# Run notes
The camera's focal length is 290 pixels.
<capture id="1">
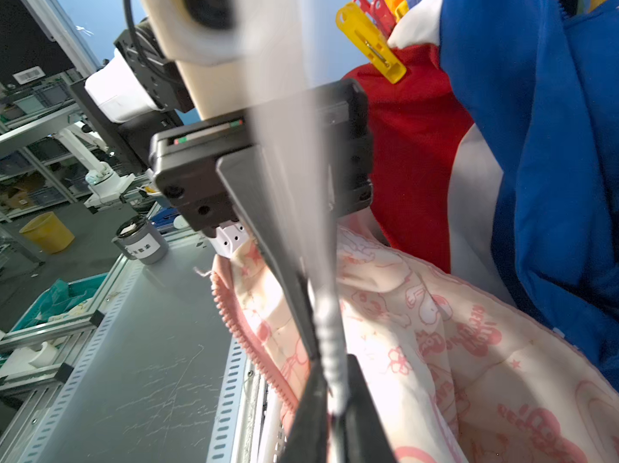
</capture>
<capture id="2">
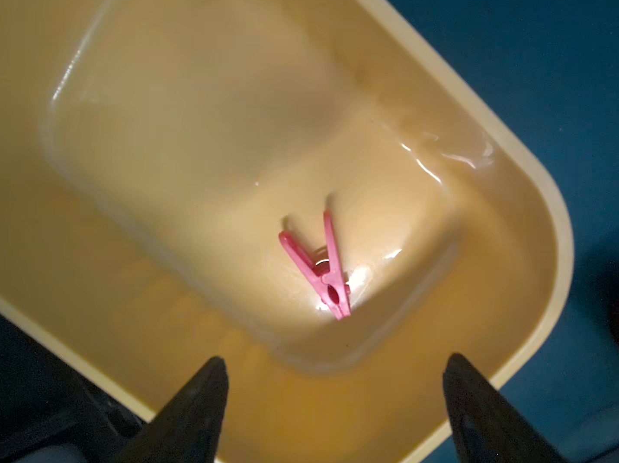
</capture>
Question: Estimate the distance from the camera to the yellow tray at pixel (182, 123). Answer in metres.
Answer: 0.159 metres.

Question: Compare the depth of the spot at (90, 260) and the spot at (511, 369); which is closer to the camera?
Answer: The spot at (511, 369).

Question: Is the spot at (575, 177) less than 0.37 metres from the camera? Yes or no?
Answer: Yes.

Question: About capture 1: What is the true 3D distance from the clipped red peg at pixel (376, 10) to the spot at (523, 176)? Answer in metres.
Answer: 0.146 metres.

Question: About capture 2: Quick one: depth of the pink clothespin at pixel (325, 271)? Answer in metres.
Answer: 0.169 metres.

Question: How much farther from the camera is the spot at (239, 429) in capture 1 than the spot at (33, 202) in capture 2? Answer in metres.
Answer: 0.339 metres.

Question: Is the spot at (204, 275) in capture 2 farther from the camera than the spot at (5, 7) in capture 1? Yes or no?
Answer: No.

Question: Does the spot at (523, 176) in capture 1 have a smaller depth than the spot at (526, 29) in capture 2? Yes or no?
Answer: No.

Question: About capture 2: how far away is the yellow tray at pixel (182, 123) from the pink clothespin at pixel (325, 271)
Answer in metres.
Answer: 0.109 metres.

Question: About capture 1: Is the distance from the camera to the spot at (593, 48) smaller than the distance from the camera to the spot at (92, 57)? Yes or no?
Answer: Yes.

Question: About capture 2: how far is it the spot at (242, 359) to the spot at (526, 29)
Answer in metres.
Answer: 0.219 metres.

